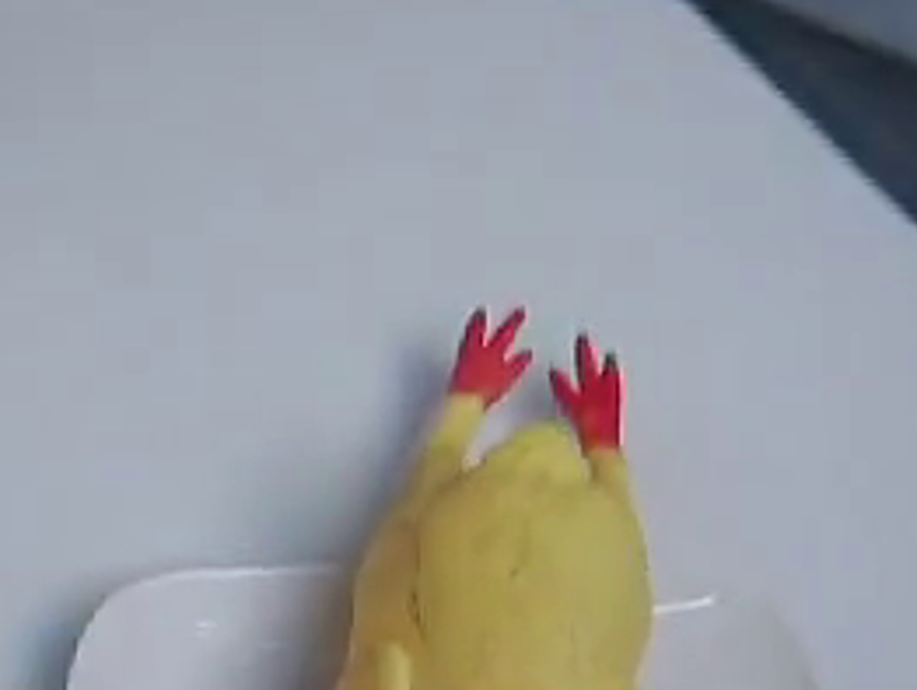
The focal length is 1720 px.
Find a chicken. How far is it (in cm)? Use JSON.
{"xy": [505, 565], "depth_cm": 46.2}
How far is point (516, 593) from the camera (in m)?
0.458
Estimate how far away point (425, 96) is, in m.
0.732
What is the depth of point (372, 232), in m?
0.671
